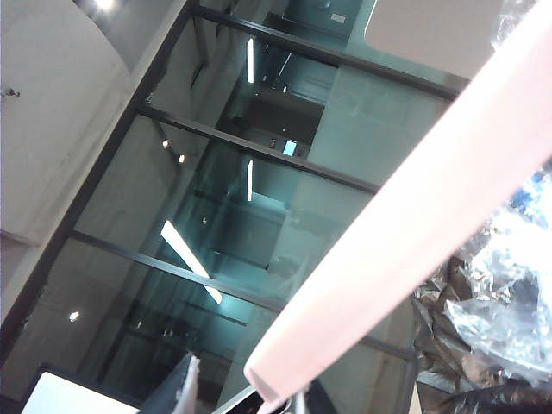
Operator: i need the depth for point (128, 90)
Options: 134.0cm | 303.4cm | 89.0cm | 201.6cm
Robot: 303.4cm
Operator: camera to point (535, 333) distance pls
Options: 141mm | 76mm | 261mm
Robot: 141mm
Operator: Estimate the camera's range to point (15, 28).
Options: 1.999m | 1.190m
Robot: 1.999m
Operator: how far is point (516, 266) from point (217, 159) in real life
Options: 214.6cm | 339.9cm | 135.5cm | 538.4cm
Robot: 339.9cm
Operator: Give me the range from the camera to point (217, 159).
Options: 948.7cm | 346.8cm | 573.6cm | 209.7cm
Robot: 346.8cm
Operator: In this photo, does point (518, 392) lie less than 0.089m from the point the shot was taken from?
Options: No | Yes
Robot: No
